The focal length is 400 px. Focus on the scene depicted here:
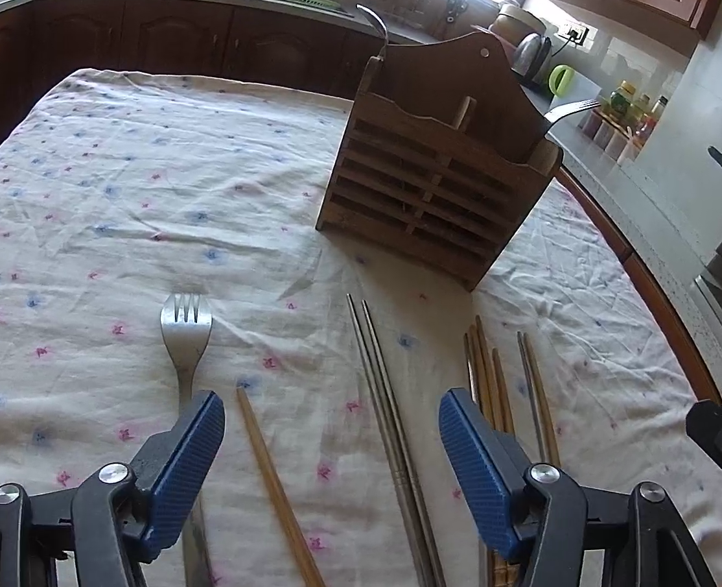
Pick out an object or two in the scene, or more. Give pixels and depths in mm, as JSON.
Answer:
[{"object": "flowered cloth", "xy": [89, 203], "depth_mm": 240}]

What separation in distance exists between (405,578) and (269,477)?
0.273 feet

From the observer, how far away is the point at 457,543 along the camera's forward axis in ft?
0.577

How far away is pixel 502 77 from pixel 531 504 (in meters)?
0.296

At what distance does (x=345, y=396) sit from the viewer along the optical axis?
21.6 centimetres

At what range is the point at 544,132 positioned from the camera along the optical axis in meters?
0.273

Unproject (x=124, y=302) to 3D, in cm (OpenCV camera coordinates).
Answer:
(-13.5, 0.5, 20.2)

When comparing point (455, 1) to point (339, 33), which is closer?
point (339, 33)

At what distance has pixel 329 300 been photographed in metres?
0.261

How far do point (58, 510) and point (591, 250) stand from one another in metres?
0.591

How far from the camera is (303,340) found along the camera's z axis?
0.763ft

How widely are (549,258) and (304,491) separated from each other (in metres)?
0.375

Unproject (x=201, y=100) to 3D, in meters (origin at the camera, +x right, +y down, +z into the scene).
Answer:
(-0.185, -0.231, 0.410)

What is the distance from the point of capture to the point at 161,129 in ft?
1.114

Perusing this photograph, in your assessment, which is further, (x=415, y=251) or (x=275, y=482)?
(x=415, y=251)

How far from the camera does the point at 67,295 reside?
188 millimetres

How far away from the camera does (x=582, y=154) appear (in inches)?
28.19

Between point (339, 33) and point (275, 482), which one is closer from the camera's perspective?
point (275, 482)
